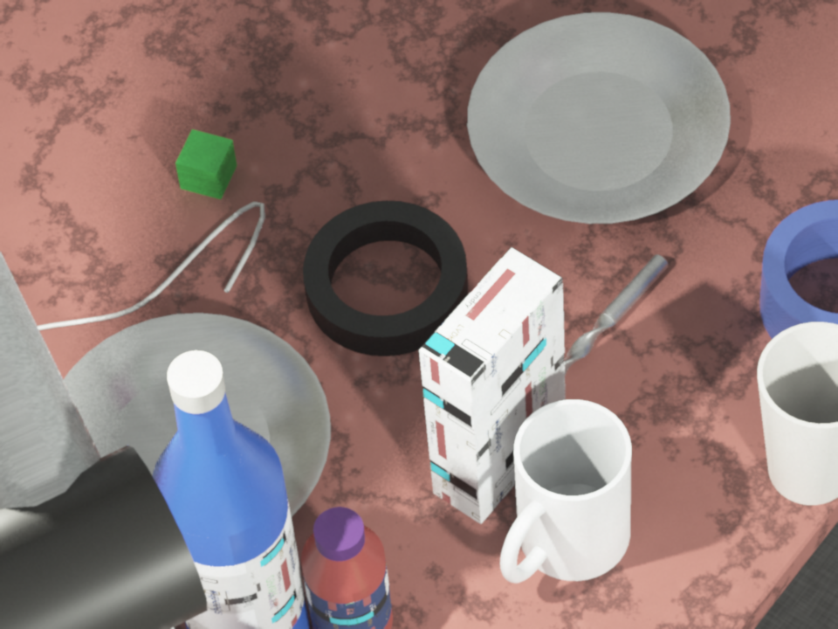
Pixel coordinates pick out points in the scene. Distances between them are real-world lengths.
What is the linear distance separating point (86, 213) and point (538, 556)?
42.3cm

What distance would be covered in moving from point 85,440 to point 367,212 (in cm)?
84.1

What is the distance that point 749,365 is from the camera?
2.023 m

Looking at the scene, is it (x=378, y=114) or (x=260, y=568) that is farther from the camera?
(x=378, y=114)

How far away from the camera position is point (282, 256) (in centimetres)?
209.0

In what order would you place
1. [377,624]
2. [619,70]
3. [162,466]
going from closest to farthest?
[162,466], [377,624], [619,70]

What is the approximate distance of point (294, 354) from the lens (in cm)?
202.5

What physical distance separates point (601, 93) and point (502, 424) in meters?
0.335

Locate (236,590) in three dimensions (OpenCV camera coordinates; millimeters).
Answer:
(-107, 162, 1815)

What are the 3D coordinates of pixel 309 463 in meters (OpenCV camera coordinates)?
(-0.070, 0.096, 1.982)

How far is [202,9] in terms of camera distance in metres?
2.211

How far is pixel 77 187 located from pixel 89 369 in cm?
16.2

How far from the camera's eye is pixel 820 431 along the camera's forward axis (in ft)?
6.121

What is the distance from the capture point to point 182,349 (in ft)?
6.692

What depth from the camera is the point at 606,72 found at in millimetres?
2155

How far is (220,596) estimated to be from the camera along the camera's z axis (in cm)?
182.1

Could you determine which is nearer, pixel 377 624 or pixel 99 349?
pixel 377 624
